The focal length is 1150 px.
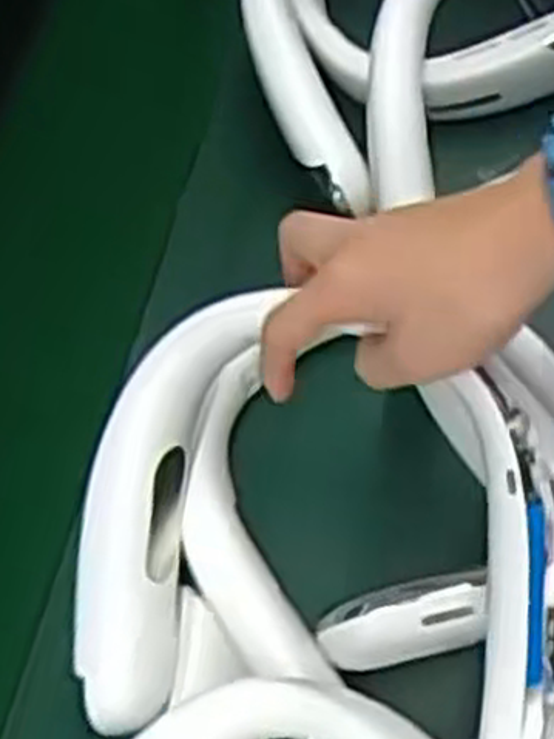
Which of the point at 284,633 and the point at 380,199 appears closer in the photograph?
the point at 284,633

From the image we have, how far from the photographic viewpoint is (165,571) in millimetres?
531

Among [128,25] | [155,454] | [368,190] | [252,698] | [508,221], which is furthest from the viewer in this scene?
[128,25]

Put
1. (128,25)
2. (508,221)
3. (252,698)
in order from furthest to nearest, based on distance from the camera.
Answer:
1. (128,25)
2. (252,698)
3. (508,221)

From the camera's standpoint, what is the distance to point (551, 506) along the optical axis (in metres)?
0.450

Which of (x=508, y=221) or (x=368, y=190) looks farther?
(x=368, y=190)

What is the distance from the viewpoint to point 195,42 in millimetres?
1135

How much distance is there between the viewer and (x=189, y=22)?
3.667 feet

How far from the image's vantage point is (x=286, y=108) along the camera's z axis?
621 millimetres

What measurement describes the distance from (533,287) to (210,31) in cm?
80.3

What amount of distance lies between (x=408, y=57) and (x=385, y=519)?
0.814 ft

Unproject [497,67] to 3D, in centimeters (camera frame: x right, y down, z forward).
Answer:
(12.4, -17.1, 62.6)

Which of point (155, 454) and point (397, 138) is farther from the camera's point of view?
point (397, 138)

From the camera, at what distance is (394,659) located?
0.529 metres

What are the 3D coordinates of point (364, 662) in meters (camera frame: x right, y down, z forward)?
(0.041, 0.131, 0.528)

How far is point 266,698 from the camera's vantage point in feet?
1.519

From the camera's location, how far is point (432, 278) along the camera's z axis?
409 mm

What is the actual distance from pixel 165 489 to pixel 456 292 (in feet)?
0.600

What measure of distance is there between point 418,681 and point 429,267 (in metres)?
0.216

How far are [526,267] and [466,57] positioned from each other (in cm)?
27.9

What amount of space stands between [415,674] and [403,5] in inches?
13.21

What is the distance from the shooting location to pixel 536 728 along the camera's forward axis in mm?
445

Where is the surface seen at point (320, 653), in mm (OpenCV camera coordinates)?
(21, 126, 528)
